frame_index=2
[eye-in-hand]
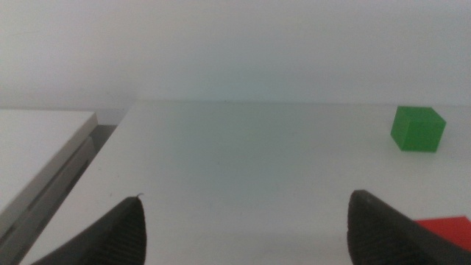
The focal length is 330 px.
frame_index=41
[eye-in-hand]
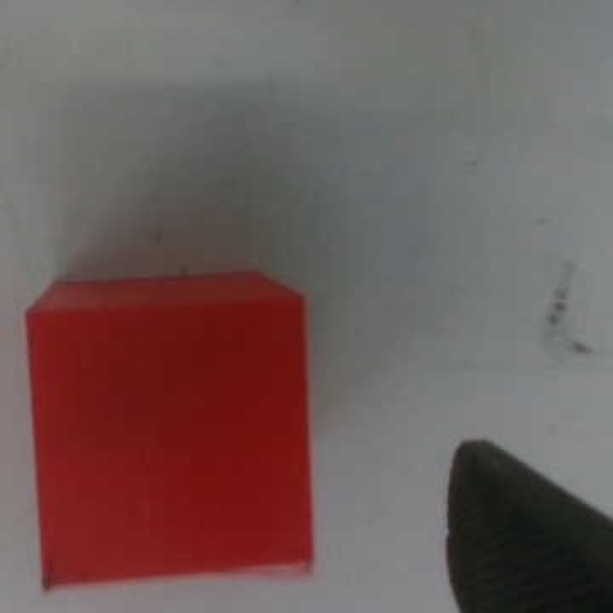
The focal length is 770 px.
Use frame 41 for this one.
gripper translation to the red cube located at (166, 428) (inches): left by 0.4 / up by 0.2 / forward by 0.5
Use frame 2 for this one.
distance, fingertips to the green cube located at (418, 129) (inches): 17.0
